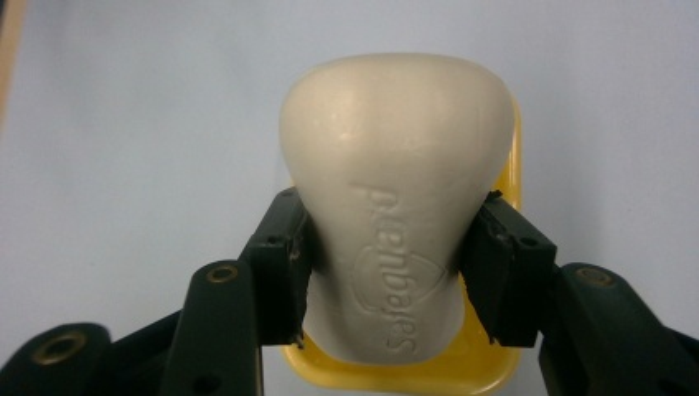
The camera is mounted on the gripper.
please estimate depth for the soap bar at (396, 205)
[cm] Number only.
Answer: 6.6
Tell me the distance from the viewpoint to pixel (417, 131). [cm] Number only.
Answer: 6.1
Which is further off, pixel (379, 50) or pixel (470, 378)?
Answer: pixel (379, 50)
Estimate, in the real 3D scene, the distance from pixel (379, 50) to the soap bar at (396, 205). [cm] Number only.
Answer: 14.9
